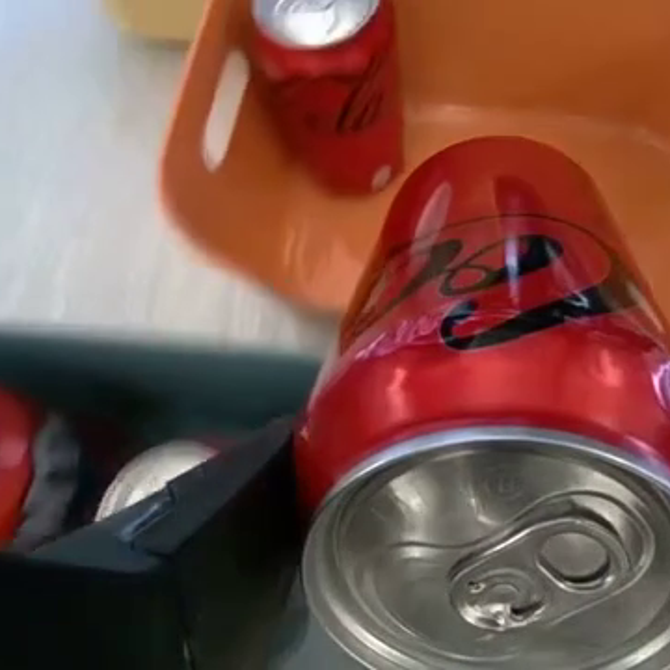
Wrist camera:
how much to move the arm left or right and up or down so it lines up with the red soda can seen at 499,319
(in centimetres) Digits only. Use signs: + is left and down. -0.1, -3.0
